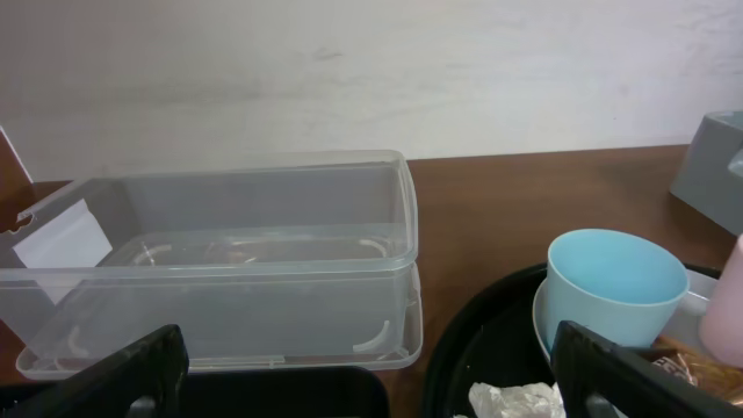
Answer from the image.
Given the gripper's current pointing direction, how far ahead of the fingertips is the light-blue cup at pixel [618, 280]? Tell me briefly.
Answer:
147mm.
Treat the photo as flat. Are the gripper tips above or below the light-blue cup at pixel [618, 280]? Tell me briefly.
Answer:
In the photo, the gripper tips are below the light-blue cup at pixel [618, 280].
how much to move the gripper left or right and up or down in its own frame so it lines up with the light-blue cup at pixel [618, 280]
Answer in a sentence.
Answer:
You'd move 176mm right and 89mm down.
